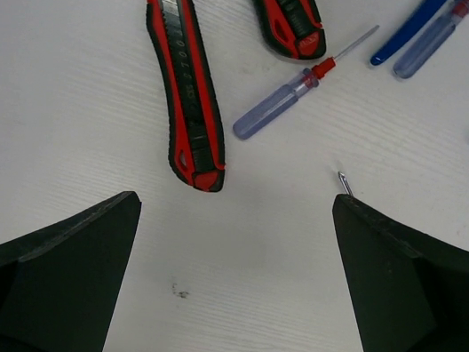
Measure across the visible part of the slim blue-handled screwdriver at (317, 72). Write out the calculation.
Actual size: about 12.9 cm
Endpoints: (235, 134), (377, 27)
Size in pixels = sqrt((377 - 235)^2 + (134 - 27)^2) = 178 px
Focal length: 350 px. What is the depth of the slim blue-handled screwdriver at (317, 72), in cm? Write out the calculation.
Distance = focal length * actual size / size in pixels = 350 * 12.9 / 178 = 25.4 cm
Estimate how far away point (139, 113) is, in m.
0.242
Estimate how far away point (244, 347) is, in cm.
30.5
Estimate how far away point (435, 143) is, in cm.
28.3
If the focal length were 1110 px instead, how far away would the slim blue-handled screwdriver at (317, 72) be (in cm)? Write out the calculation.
Distance = focal length * actual size / size in pixels = 1110 * 12.9 / 178 = 80.4 cm
